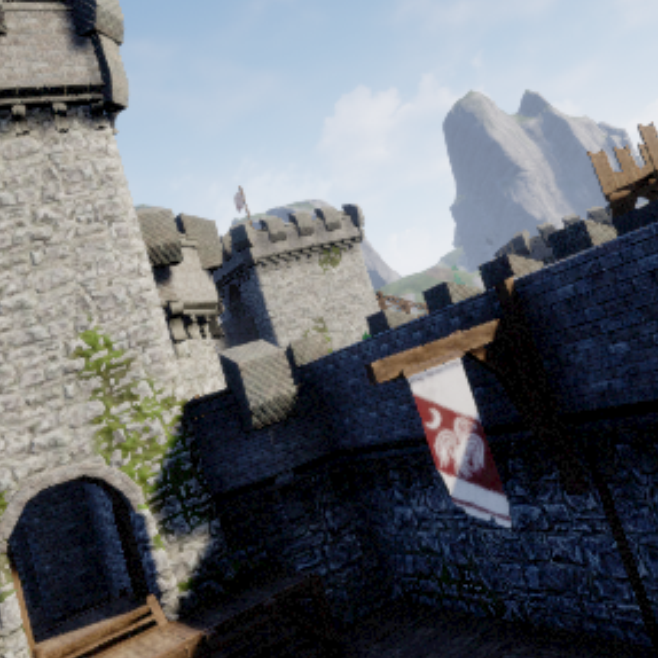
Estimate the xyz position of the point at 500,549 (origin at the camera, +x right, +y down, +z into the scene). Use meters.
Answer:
(3.90, 4.74, 16.67)

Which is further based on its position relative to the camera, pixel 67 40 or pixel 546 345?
pixel 67 40

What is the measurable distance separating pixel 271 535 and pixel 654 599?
431 inches

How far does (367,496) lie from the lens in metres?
21.5

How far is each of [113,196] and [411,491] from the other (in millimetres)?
11550

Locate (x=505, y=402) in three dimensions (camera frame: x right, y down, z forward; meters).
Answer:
(3.55, 1.38, 14.44)

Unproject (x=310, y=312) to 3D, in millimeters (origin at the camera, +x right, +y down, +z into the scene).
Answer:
(-1085, -1638, 59524)

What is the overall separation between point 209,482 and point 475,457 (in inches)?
429

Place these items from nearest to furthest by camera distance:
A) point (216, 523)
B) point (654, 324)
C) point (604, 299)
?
point (654, 324) → point (604, 299) → point (216, 523)

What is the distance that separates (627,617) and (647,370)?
5300mm

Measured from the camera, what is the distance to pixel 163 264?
25.8m

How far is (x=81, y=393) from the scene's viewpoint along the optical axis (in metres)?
20.2

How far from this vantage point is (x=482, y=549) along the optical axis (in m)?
17.3

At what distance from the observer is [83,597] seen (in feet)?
87.9

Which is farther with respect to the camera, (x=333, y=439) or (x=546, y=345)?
(x=333, y=439)

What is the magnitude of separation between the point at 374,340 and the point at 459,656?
23.0 feet

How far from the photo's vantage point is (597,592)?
14.3m

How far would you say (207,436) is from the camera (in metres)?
21.3

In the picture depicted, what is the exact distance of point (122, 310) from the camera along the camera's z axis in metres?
21.0

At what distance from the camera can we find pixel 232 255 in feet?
196

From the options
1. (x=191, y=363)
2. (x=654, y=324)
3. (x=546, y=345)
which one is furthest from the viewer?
(x=191, y=363)

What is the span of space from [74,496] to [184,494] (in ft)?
25.9

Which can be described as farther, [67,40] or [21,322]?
[67,40]
